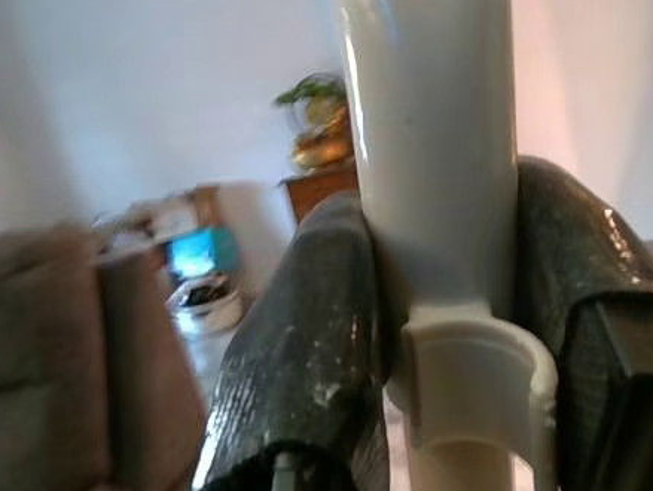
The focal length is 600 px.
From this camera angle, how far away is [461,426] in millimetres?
74

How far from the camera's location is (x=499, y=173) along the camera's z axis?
0.07 meters

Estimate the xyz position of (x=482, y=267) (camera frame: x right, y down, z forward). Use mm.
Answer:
(19, 3, 74)

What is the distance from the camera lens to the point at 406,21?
0.07 m

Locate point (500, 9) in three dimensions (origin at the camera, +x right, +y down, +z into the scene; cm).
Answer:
(2.0, -2.7, 6.7)

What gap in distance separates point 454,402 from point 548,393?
0.01 metres

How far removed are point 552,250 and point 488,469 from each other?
0.04 meters

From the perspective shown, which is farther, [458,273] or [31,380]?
[31,380]

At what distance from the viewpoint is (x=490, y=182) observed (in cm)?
7.1

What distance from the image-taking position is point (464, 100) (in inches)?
2.70

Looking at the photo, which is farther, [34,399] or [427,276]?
[34,399]

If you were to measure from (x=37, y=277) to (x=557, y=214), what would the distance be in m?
1.00

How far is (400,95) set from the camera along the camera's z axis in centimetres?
7.0

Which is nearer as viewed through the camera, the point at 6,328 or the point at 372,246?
the point at 372,246

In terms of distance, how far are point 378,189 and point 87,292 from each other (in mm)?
1016

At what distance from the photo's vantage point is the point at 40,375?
0.95 meters

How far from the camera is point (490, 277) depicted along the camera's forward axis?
74mm

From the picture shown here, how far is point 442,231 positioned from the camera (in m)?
0.07

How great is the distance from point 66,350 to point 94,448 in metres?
0.16

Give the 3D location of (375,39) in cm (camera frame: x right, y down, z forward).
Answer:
(0.6, -2.4, 6.9)
